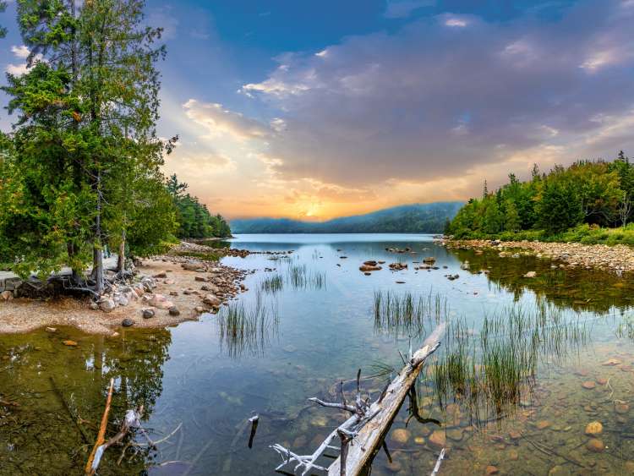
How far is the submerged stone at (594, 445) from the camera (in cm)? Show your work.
Opposite edges: (586, 445), (604, 445)
True size ≈ 29.9 cm
Size in the image = 604 - 586 = 18 px
Focal length ≈ 330 px
Distance = focal length × true size / size in the image = 330 × 29.9 / 18 = 548.2 cm
